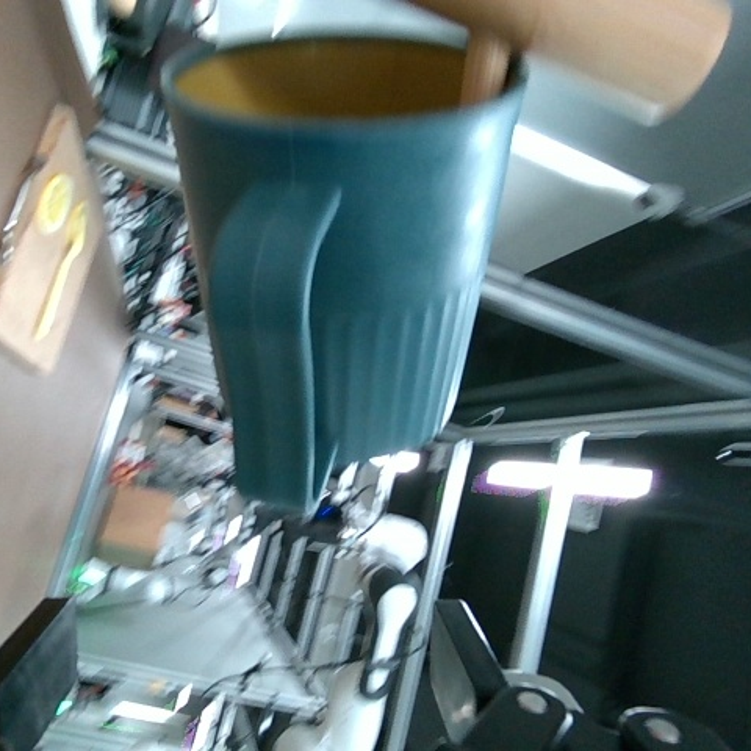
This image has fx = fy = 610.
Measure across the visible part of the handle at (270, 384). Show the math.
Actual span ≈ 8.4 cm
Edge pixels: (268, 502), (274, 183)
Span in pixels = √((274 - 268)² + (502 - 183)²) = 319 px
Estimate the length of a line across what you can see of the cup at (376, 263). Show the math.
Actual span ≈ 12.6 cm
Edge pixels: (334, 37), (410, 447)
Span in pixels = √((410 - 334)² + (447 - 37)²) = 417 px
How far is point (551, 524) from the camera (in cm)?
154.1
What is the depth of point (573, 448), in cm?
153.1
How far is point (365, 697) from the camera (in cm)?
125.0
